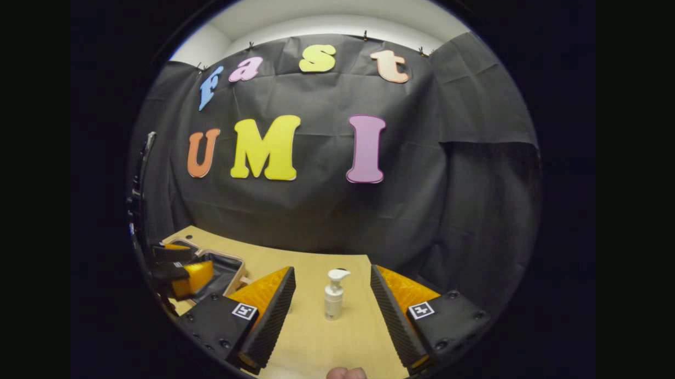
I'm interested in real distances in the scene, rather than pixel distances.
Estimate the distance that separates pixel (455, 112) and pixel (257, 181).
Answer: 1.074 m or so.
What's the depth of the case seen at (223, 267) in this frame?
Answer: Estimated at 0.475 m.
Check: pixel (337, 92) nearer than 0.43 m to camera?
Answer: no
Find the depth of pixel (400, 289).
Answer: Somewhere near 0.094 m.
So which is further, pixel (465, 202) or the white pump bottle seen at (333, 297)?
Answer: Pixel (465, 202).
